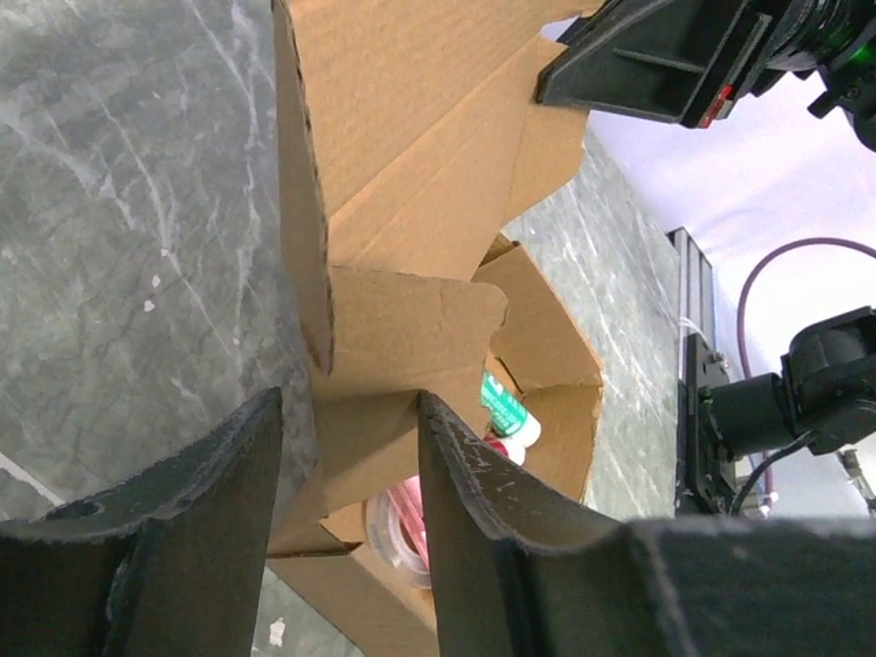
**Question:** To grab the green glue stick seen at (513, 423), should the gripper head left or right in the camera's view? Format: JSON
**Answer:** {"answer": "right"}

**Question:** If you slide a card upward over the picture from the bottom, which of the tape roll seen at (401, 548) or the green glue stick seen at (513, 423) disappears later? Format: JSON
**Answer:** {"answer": "the green glue stick"}

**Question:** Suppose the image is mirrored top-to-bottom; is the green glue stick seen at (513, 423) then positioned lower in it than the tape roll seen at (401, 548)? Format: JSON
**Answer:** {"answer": "yes"}

